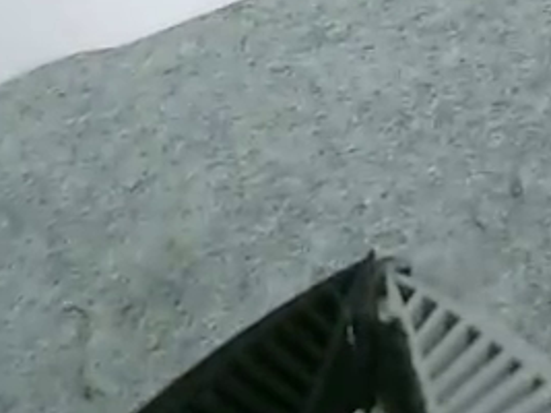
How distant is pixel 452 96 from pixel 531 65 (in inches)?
1.21

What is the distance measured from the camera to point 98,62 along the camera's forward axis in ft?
1.492

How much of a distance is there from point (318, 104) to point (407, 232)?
0.089m

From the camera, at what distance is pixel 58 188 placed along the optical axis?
386 mm

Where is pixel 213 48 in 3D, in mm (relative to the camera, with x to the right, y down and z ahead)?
(-28, -71, 424)

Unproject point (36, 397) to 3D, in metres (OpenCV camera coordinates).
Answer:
(-0.071, 0.057, 0.302)

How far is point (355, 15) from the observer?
1.306 feet

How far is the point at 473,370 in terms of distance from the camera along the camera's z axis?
0.341ft

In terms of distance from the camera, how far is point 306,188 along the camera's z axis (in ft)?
1.063

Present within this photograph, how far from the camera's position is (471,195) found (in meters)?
0.289

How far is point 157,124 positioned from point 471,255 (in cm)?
17.0

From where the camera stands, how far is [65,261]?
34.9 centimetres

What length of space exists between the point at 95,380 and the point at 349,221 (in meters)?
0.090

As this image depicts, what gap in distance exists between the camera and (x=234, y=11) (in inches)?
17.46

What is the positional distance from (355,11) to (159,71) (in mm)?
92

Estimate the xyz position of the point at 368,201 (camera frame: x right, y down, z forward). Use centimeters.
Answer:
(3.0, -0.2, 30.6)

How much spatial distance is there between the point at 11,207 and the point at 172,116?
71 mm

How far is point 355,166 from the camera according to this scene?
0.323 meters
